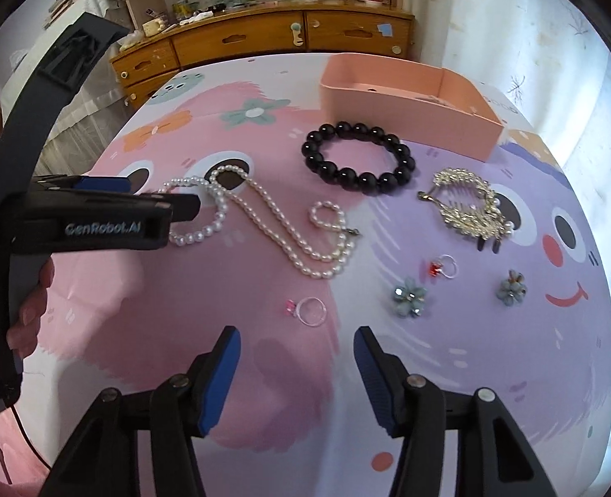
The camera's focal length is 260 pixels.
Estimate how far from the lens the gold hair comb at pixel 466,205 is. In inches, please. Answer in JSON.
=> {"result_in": 6.8}
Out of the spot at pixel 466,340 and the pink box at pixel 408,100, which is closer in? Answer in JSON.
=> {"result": "spot at pixel 466,340"}
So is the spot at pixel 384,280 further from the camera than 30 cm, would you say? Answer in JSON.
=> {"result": false}
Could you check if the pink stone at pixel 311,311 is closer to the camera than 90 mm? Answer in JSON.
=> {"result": false}
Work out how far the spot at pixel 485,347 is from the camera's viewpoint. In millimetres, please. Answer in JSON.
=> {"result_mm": 122}
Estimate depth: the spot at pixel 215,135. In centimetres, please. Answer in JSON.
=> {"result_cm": 23.8}
